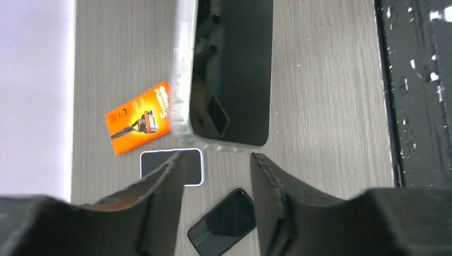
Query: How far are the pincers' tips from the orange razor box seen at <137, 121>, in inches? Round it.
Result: 16
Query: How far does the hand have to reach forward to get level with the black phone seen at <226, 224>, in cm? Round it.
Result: 6
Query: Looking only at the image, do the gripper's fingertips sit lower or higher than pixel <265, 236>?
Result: higher
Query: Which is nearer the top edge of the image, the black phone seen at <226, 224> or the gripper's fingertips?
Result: the gripper's fingertips
